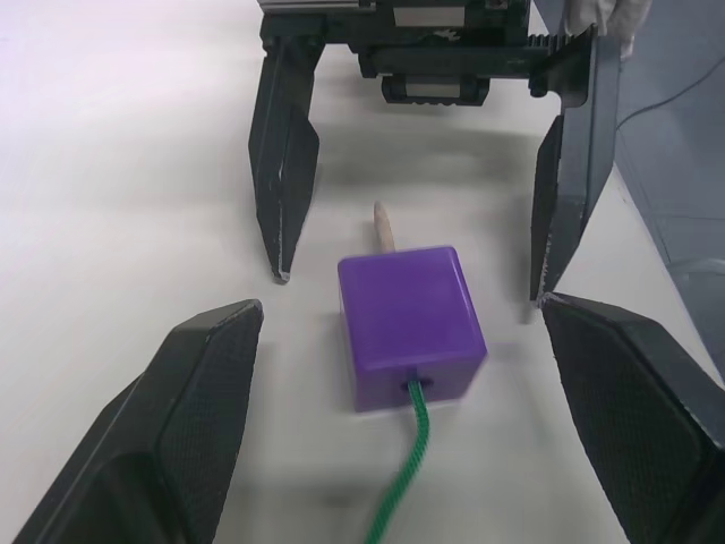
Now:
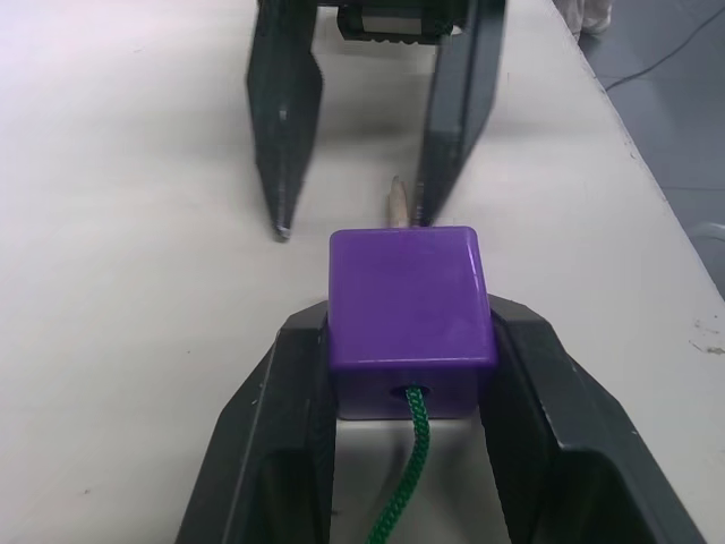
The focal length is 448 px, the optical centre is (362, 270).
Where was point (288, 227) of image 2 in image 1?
moved
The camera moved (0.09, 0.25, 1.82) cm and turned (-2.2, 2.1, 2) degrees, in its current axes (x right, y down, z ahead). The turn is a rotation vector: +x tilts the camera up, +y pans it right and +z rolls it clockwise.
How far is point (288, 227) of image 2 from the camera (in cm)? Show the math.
Match in image 1: it moved, so can't triangulate
Depth ~ 11.4 cm
